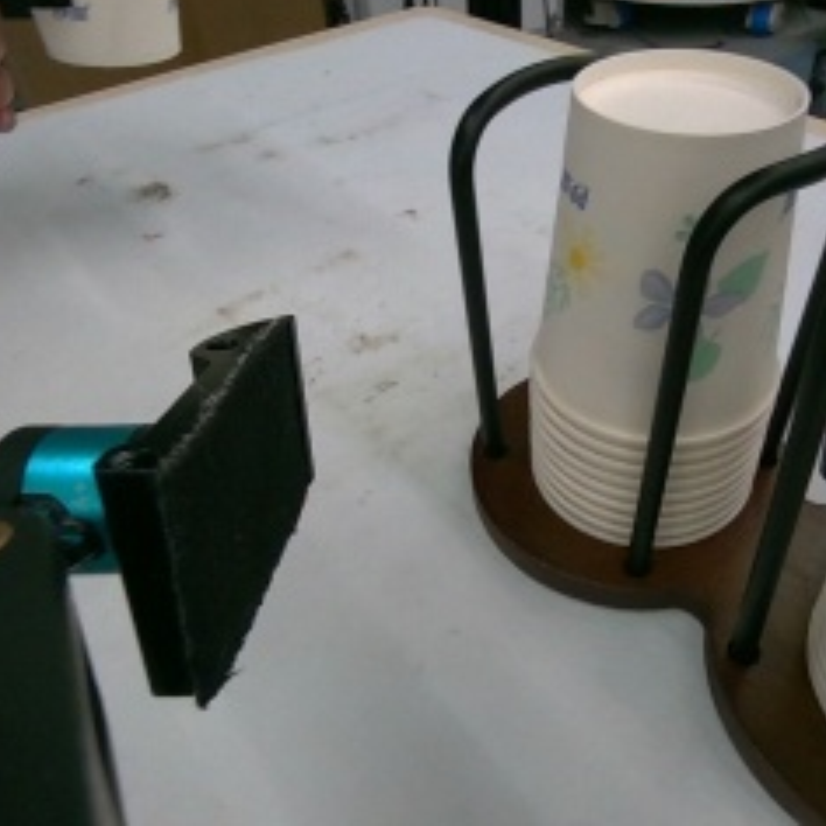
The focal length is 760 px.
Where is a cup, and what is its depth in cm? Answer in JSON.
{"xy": [113, 29], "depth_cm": 29.9}
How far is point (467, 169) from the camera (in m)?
0.192
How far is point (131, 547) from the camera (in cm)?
7.3
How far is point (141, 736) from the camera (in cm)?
20.0
